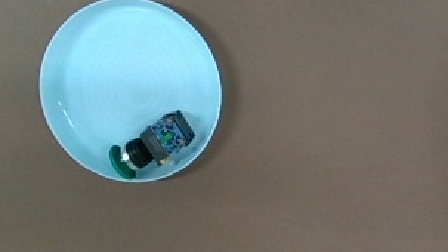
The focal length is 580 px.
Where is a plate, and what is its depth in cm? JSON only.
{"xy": [124, 63], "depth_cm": 58.2}
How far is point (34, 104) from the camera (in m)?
0.601
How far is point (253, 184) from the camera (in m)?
0.591
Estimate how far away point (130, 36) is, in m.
0.577
